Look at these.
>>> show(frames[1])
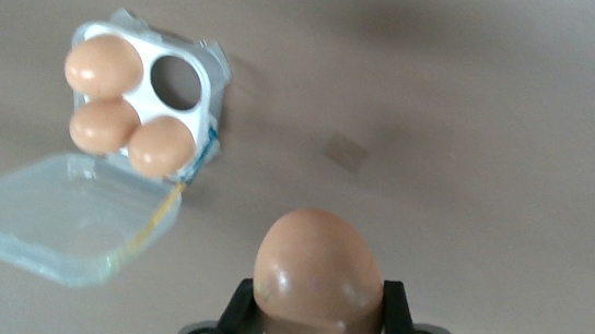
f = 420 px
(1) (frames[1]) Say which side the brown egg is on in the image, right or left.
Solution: left
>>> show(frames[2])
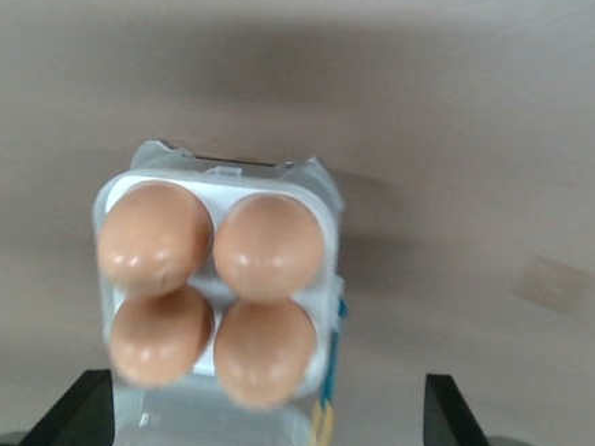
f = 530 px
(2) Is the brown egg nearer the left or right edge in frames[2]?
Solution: left
